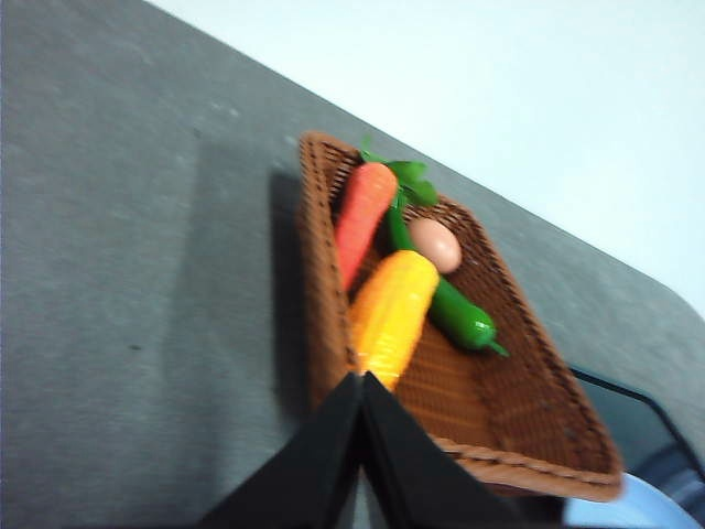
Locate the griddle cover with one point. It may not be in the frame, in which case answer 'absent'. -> absent
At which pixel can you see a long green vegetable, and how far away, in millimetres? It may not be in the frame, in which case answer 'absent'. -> <461, 319>, 372 mm
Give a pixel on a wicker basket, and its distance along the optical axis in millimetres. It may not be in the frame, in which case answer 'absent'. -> <529, 407>, 336 mm
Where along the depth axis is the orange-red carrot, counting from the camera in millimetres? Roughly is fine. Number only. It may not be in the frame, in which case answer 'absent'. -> 370
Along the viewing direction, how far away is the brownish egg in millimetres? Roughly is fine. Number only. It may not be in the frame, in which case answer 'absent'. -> 433
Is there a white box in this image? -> no
